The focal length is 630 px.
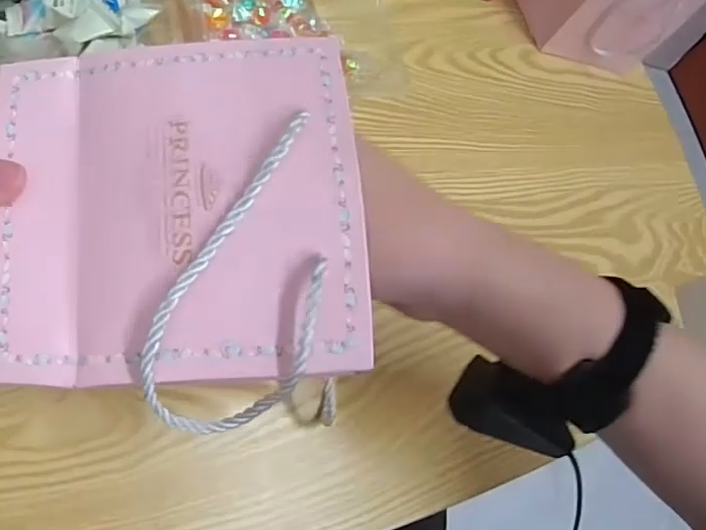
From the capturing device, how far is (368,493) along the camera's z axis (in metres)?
0.333

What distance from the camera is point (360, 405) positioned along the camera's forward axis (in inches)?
13.60

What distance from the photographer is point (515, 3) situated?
21.45 inches

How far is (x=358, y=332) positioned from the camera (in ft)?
0.724

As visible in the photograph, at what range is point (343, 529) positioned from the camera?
0.319 metres

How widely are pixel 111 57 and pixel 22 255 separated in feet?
0.302

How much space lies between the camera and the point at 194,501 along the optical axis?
0.929 feet

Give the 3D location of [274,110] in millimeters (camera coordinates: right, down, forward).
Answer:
(-28, -59, 234)

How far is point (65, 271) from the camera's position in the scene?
21.7 cm

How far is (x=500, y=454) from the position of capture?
382mm

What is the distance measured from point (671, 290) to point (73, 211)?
497 mm

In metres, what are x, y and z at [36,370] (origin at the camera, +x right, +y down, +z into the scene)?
(-0.115, 0.039, 0.205)

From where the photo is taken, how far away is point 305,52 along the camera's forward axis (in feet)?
0.806

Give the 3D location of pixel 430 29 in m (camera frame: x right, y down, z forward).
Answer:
(0.073, -0.188, 0.483)
